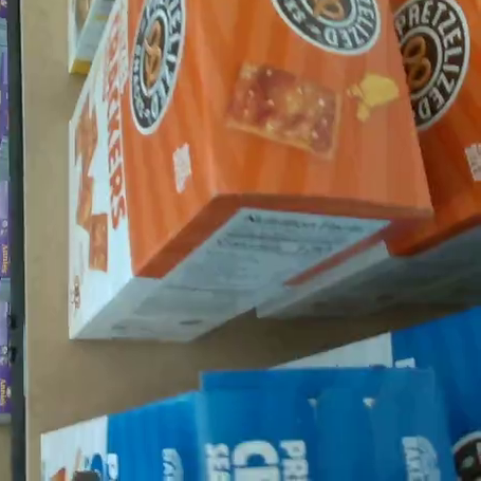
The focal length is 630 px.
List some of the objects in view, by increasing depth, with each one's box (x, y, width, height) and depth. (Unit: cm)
blue cracker box: [41, 369, 414, 112]; 15.4 cm
blue cracker box: [286, 308, 195, 173]; 23.3 cm

